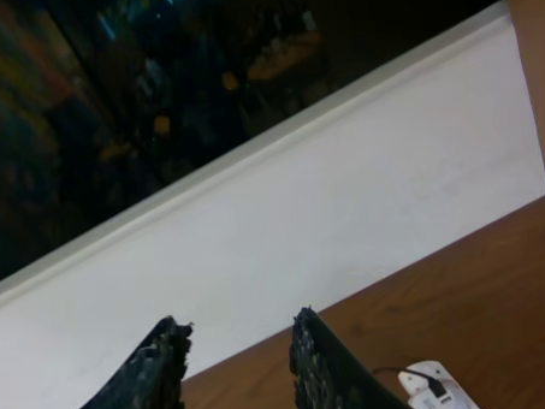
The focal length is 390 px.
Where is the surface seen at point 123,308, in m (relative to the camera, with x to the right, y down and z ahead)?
(-0.281, 0.196, 0.704)

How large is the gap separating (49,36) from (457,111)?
4.672 ft

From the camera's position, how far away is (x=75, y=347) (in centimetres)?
71.2

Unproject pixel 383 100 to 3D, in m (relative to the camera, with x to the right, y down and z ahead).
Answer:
(0.179, -0.171, 0.666)

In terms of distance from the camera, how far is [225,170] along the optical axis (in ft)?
2.132

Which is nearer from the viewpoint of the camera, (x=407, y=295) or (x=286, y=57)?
(x=407, y=295)

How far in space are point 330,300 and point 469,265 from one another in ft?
0.872

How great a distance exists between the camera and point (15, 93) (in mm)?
1459

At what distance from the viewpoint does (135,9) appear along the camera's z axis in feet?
4.505

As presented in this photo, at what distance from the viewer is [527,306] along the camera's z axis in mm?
662

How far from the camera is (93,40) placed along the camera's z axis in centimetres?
140.3

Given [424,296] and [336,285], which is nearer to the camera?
[424,296]

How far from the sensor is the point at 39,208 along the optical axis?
1635 millimetres

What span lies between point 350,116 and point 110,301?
53.8cm

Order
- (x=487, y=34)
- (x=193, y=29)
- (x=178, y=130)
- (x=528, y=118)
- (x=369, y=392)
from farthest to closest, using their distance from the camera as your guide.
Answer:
(x=178, y=130), (x=193, y=29), (x=528, y=118), (x=487, y=34), (x=369, y=392)

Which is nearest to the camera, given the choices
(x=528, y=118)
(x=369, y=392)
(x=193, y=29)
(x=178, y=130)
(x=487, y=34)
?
(x=369, y=392)

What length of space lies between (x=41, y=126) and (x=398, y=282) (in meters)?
1.480

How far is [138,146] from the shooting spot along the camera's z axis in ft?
5.222

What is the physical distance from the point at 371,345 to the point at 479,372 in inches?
6.54

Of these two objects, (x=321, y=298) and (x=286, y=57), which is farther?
(x=286, y=57)

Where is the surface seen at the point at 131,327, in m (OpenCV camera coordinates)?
(-0.273, 0.239, 0.726)

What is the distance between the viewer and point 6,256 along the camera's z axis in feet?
5.192

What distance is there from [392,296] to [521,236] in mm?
258
